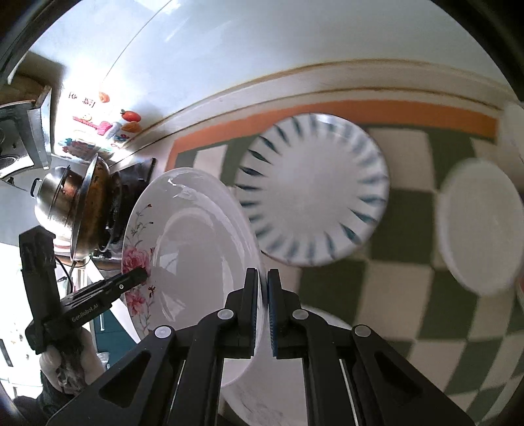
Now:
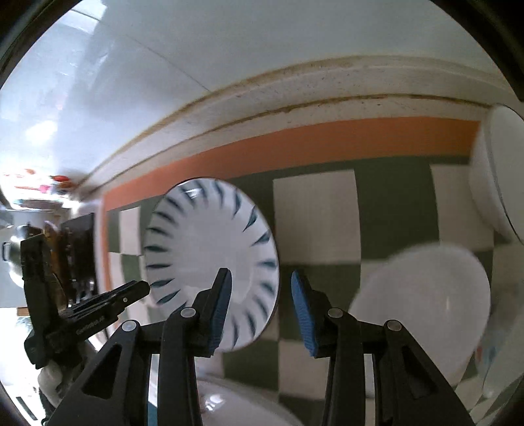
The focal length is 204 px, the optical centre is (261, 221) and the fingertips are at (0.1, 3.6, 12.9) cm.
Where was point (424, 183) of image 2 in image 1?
[467, 149]
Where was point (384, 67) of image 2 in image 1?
[443, 73]
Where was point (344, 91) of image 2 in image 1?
[416, 83]
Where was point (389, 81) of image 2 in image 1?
[445, 83]
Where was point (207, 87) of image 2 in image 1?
[327, 56]
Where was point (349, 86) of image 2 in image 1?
[420, 81]
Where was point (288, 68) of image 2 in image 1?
[383, 60]
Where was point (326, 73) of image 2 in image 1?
[407, 69]
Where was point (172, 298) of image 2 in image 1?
[257, 218]
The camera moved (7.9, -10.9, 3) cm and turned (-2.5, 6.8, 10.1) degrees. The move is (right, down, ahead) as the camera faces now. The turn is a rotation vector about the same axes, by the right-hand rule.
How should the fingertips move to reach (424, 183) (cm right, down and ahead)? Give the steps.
Same point in image 1: (467, 149)
Lens distortion: too large to triangulate
Depth ≈ 13.3 cm
Right of the camera ≈ 14.2 cm
Down from the camera ≈ -3.3 cm
Offset = (right, down, depth) - fingertips = (14.2, -3.3, 13.3) - (0.1, 3.6, 12.9) = (14.1, -6.9, 0.4) cm
Between the fingers? no
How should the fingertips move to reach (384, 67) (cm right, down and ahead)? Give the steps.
Same point in image 1: (443, 73)
Lens distortion: too large to triangulate
Depth ≈ 11.4 cm
Right of the camera ≈ 10.8 cm
Down from the camera ≈ -13.5 cm
Offset = (right, down, depth) - fingertips = (10.8, -13.5, 11.4) - (0.1, 3.6, 12.9) = (10.7, -17.1, -1.5) cm
Between the fingers? no
